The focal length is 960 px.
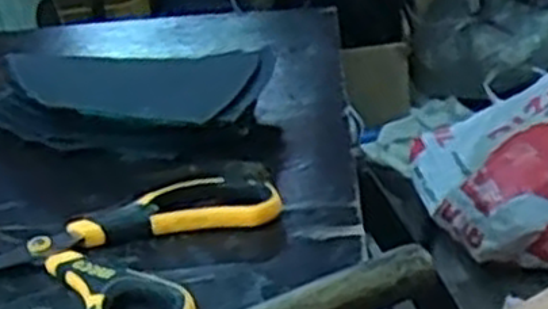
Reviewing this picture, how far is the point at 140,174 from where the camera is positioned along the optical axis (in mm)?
547

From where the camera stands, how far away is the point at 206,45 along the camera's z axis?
733mm

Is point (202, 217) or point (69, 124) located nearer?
point (202, 217)

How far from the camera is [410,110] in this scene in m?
2.063

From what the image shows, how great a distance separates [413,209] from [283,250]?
1.298m

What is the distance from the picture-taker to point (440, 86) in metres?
2.078

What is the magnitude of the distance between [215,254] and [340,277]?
0.283ft

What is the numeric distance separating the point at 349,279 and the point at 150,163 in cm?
18.9

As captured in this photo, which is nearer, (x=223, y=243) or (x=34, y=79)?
(x=223, y=243)

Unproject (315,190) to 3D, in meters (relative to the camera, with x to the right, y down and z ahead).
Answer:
(0.022, 0.019, 0.509)

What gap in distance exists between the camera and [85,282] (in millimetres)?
439

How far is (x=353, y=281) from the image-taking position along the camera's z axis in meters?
0.403

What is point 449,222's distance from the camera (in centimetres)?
165.1

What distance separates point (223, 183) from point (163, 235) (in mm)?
48

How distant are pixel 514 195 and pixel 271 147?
104.0 cm

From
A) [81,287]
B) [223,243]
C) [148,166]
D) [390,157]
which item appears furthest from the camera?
[390,157]

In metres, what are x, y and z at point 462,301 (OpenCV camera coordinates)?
(0.323, 0.253, 1.660)

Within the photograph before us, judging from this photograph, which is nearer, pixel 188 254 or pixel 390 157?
pixel 188 254

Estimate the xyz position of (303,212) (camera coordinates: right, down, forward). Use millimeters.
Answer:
(15, 29, 489)

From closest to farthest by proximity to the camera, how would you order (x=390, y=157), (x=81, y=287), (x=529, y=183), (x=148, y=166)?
1. (x=81, y=287)
2. (x=148, y=166)
3. (x=529, y=183)
4. (x=390, y=157)

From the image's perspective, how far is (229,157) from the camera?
0.550 metres

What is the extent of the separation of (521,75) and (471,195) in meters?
0.444

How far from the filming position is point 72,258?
456 millimetres
